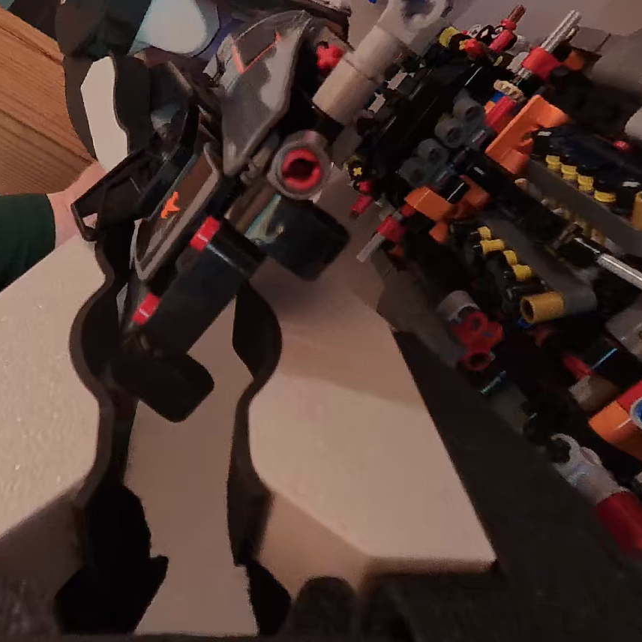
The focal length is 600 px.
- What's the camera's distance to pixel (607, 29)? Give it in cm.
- Approx. 25.9 centimetres
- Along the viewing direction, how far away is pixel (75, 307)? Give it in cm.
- Approx. 9.2 centimetres
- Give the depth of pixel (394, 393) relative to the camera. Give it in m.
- Approx. 0.089 metres
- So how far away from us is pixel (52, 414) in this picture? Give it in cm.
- Approx. 7.4 centimetres
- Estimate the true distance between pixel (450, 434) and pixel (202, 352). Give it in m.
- Approx. 0.350 metres
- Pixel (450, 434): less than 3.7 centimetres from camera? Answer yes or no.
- No
